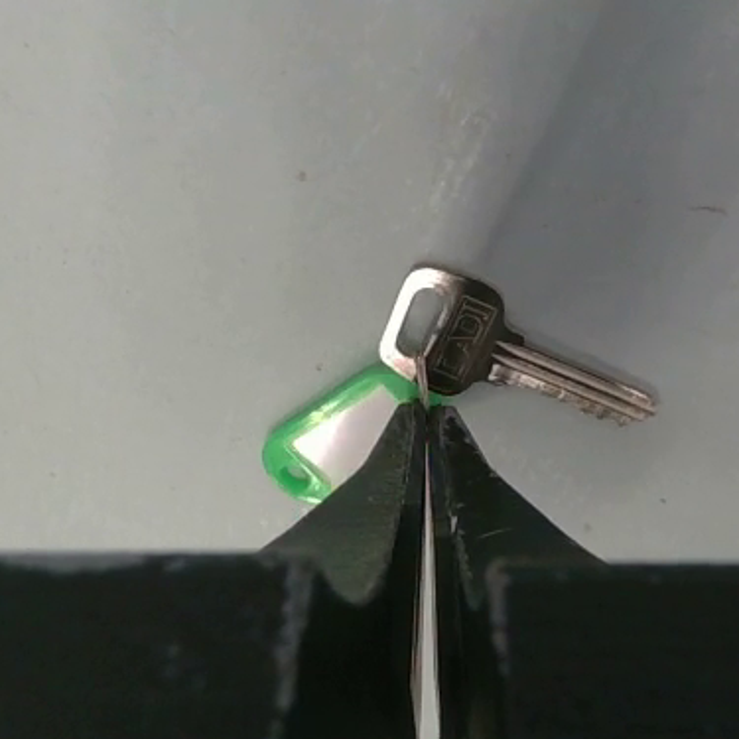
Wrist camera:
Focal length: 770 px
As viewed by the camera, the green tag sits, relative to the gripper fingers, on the left.
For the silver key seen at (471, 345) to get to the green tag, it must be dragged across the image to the left.
